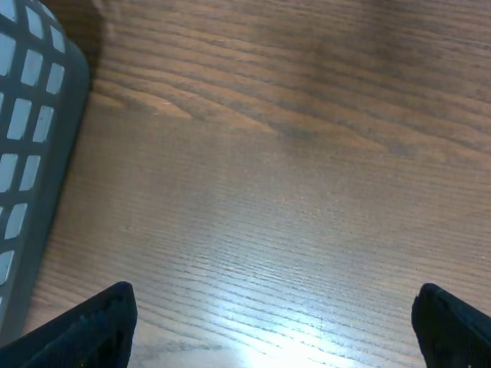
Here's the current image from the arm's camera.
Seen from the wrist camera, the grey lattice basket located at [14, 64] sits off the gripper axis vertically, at 5.0 centimeters up.
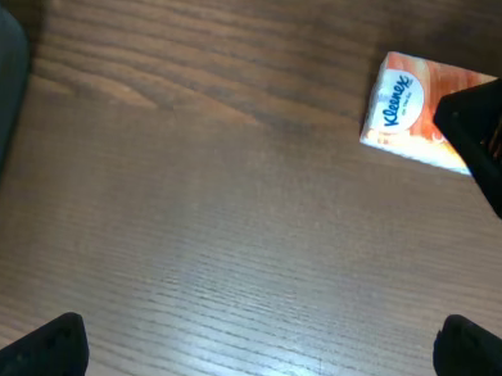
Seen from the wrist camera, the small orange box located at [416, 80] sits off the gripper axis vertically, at 2.6 centimeters up.
